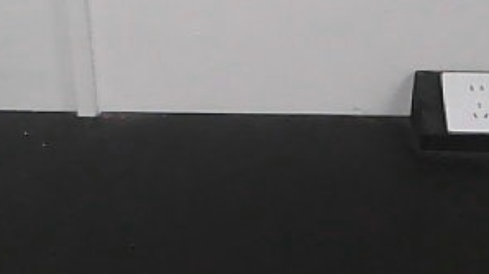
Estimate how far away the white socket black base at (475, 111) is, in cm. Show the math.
Real span ≈ 10.4 cm
Opposite edges: (475, 71), (475, 151)
Span in pixels = 151 - 71 = 80 px
Focal length ≈ 810 px
Distance from the camera = focal length * real span / span in pixels = 810 * 10.4 / 80 = 105.3 cm
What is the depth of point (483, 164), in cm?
98.1
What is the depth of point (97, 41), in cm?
104.5
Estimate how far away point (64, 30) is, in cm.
104.1
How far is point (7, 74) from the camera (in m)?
1.075
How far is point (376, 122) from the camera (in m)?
1.072
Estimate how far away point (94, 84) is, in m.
1.069
